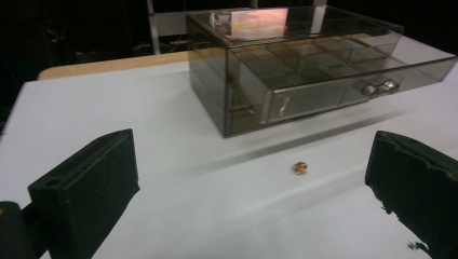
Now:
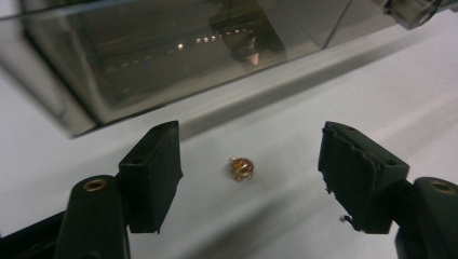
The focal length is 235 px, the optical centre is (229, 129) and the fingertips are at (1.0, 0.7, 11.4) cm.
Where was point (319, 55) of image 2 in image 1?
[334, 115]
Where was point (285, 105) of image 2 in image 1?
[320, 143]
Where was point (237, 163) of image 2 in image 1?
[298, 164]
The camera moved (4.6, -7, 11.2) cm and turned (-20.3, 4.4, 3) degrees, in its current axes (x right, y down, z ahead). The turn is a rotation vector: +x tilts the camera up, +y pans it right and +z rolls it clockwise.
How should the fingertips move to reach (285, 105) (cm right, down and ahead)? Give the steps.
Same point in image 1: (320, 143)
Lens distortion: small
With the camera's turn undone = (320, 143) rotated by (20.3, -4.4, -3) degrees = (302, 54)
Shift in y = 54 - 105 = -51 px
Pixels from centre = 54 - 129 = -75 px
Depth = (focal length · move down - pixels from centre · move ahead) / shift = (235 · (-7) - (-75) · 11.2) / (-51) = (-1645 - (-840)) / (-51) = -805 / (-51) = 15.8 cm
Right of the camera = (x - centre x) · depth / focal length = (285 - 229) · 15.8 / 235 = 3.8 cm
Down from the camera = (y - centre y) · depth / focal length = (105 - 129) · 15.8 / 235 = -1.6 cm
From the fingertips = (right, down, depth) - fingertips = (3.8, -1.6, 15.8) - (1.0, 0.7, 11.4) = (2.8, -2.3, 4.4) cm
Would the fingertips close on that exact spot? no
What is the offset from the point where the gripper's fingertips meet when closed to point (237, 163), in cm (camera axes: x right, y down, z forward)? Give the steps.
Same point in image 1: (298, 164)
Lens distortion: small
With the camera's turn undone = (298, 164) rotated by (20.3, -4.4, -3) degrees = (279, 77)
Shift in y = 77 - 163 = -86 px
Pixels from centre = 77 - 129 = -52 px
Depth = (focal length · move down - pixels from centre · move ahead) / shift = (235 · (-7) - (-52) · 11.2) / (-86) = (-1645 - (-582.4)) / (-86) = -1062.6 / (-86) = 12.4 cm
Right of the camera = (x - centre x) · depth / focal length = (237 - 229) · 12.4 / 235 = 0.4 cm
Down from the camera = (y - centre y) · depth / focal length = (163 - 129) · 12.4 / 235 = 1.8 cm
From the fingertips = (right, down, depth) - fingertips = (0.4, 1.8, 12.4) - (1.0, 0.7, 11.4) = (-0.6, 1.1, 1.0) cm
Would the fingertips close on that exact spot? maybe
